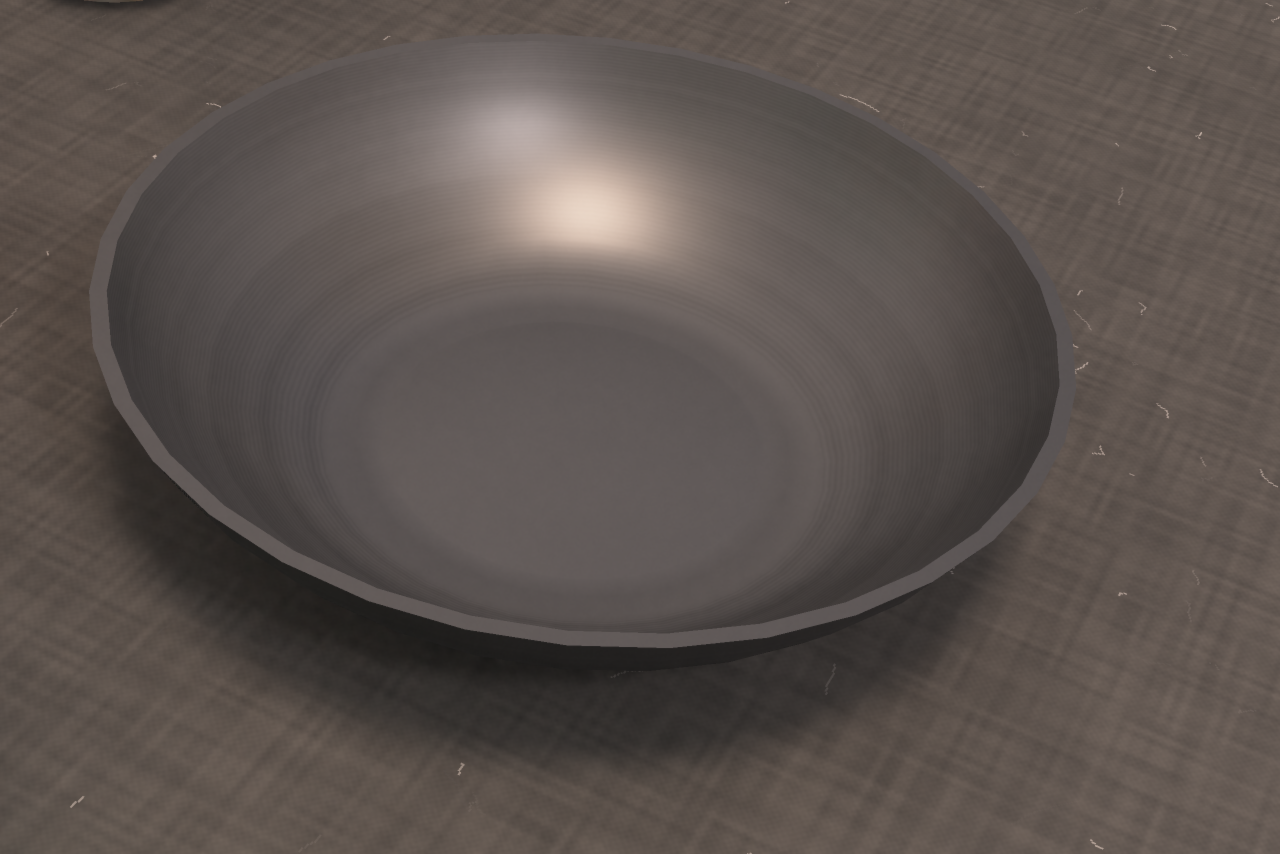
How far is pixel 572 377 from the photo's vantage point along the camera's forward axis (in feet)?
1.372

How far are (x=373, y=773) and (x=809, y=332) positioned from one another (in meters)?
0.140

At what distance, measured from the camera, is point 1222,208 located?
49.8cm

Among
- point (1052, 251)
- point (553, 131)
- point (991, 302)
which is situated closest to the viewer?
point (991, 302)

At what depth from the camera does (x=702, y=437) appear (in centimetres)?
40.9

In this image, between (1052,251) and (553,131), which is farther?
(1052,251)

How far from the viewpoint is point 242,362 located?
1.294 ft

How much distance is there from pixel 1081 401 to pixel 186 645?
0.633 feet

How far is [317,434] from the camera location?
0.395 meters

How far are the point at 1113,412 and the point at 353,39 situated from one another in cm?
21.0

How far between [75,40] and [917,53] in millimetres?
212

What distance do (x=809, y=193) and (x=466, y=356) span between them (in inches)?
3.20

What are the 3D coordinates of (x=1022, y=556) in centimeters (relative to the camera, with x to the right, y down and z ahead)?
(7.3, 2.5, 39.8)

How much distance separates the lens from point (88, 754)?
339mm

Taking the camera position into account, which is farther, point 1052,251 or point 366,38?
point 366,38

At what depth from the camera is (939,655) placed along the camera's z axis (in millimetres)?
376

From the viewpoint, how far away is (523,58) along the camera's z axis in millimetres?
442

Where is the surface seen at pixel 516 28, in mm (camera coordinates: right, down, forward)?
(-31, -101, 527)

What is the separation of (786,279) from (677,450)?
0.052 meters

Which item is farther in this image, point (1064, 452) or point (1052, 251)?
point (1052, 251)

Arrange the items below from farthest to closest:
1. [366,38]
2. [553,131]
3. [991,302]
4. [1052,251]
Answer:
[366,38], [1052,251], [553,131], [991,302]

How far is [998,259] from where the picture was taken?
40.7 cm

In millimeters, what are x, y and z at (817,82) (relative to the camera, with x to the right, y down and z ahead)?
(45, -87, 522)
